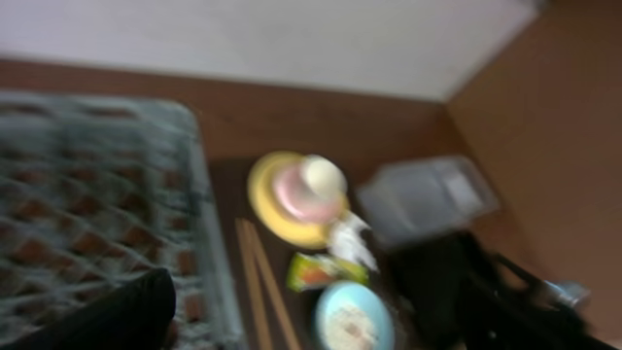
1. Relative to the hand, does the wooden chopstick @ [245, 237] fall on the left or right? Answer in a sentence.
In the photo, the wooden chopstick @ [245, 237] is found to the left of the gripper.
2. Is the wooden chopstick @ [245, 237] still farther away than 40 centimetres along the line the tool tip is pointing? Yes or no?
no
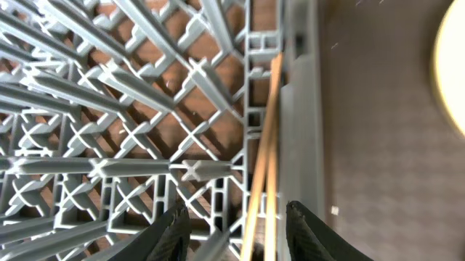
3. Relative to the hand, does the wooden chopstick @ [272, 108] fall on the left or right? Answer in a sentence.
In the photo, the wooden chopstick @ [272, 108] is found to the right of the gripper.
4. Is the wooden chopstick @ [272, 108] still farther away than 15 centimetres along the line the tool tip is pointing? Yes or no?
no
